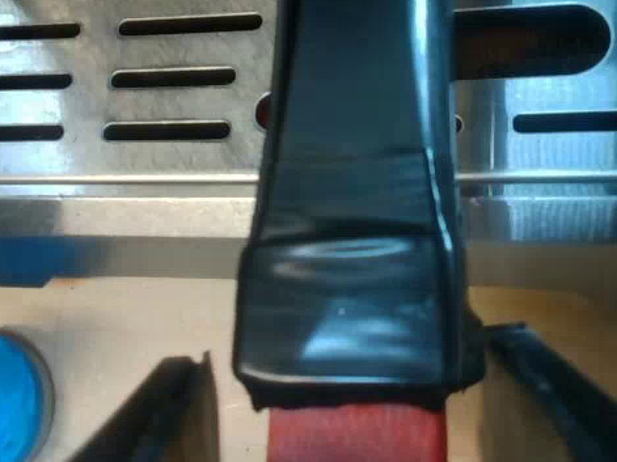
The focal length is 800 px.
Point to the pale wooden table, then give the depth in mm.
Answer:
(93, 310), 273 mm

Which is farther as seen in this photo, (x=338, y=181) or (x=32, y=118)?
(x=32, y=118)

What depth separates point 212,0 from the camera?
0.224 metres

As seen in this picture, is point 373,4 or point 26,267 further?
point 26,267

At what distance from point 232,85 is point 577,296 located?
0.381 ft

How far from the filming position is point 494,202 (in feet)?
0.622

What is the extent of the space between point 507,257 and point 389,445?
0.117m

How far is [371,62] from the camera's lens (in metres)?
0.094

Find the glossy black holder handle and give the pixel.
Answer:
(355, 155)

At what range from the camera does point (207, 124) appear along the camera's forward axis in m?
0.215

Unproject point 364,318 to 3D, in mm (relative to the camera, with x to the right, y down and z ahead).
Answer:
(6, 9, 86)

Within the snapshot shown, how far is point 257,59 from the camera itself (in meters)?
0.216

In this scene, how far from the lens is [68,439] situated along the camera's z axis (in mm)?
264

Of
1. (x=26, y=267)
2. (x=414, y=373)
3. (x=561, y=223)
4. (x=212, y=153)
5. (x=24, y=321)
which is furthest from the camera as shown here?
(x=24, y=321)

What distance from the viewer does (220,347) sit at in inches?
10.18

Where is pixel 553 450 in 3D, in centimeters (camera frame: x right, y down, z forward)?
(2.8, 2.5, 9.3)

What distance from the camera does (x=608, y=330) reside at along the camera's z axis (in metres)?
0.229

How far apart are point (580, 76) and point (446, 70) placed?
0.358 ft
